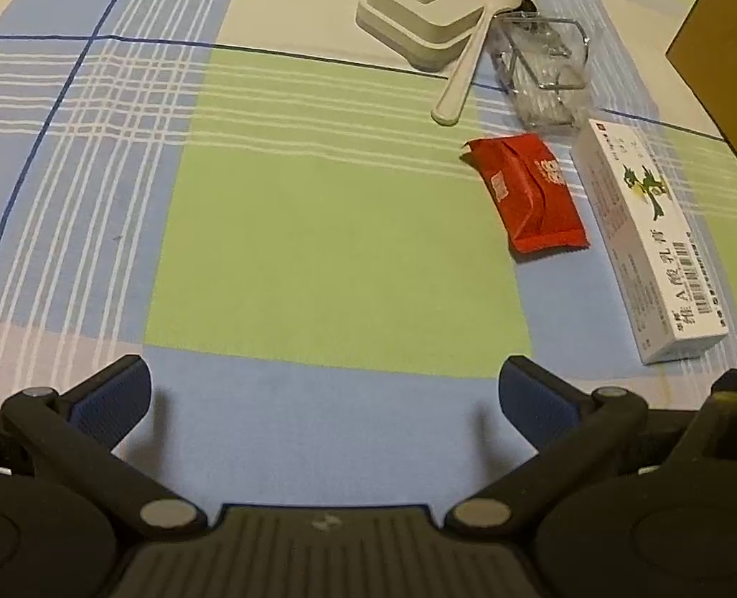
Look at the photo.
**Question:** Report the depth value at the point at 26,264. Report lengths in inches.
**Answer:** 7.1 inches.

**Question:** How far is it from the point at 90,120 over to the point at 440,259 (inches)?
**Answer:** 6.8 inches.

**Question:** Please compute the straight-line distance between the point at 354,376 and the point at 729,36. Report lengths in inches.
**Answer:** 14.1 inches.

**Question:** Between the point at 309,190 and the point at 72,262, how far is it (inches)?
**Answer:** 4.1 inches.

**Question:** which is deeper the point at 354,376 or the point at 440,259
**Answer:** The point at 440,259.

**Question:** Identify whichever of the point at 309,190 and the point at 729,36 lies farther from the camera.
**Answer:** The point at 729,36.

